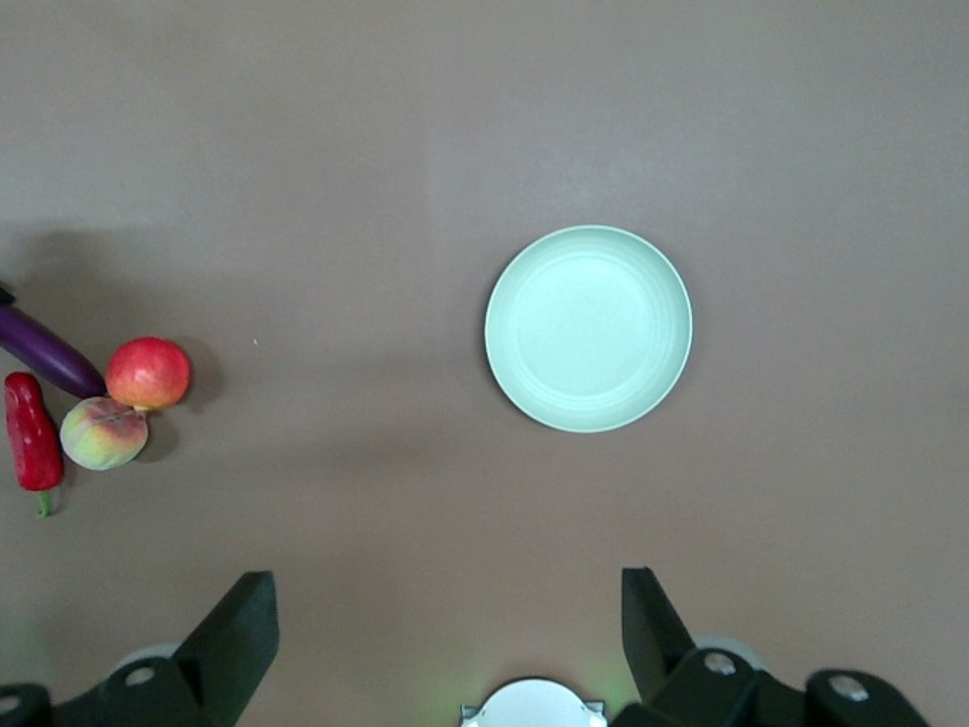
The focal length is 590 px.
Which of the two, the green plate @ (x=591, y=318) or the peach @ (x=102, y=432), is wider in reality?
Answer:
The green plate
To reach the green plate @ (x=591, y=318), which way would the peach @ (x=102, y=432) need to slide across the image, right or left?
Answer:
Right
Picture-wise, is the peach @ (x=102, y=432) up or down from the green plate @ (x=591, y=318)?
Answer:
Down
